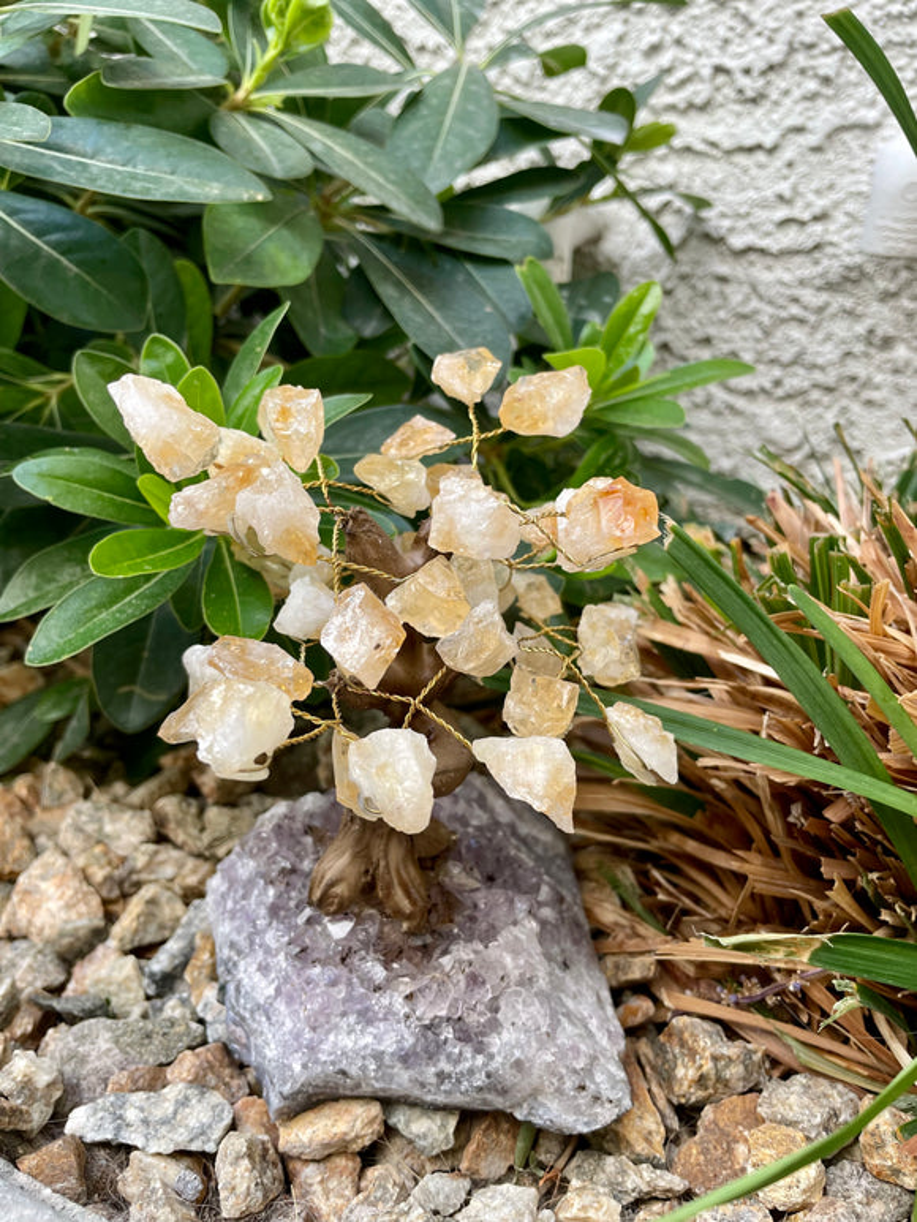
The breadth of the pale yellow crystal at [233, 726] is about 2.8 cm.
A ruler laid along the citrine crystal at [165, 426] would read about 2.7 cm.
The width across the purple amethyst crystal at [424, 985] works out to 8.1 cm.
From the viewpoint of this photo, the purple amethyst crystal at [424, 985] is 36.2 cm away.
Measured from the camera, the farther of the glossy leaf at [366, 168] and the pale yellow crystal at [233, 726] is the glossy leaf.
